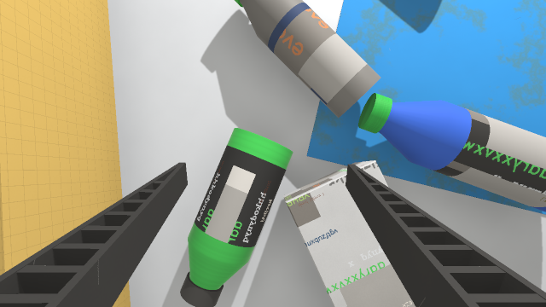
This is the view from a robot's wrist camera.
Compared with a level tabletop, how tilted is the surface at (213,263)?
Approx. 26 deg.
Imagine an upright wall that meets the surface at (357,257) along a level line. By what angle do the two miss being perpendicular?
Approx. 0 deg.
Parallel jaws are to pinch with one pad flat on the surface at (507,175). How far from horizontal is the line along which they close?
Approx. 52 deg.
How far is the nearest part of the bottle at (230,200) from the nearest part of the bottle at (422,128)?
Approx. 2.3 inches.
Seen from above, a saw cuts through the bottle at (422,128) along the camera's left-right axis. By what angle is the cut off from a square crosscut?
Approx. 70 deg.
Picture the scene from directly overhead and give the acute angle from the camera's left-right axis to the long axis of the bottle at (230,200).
Approx. 68 deg.
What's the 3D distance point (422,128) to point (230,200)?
Approx. 5.8 inches.
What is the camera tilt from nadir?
Approx. 4 deg.
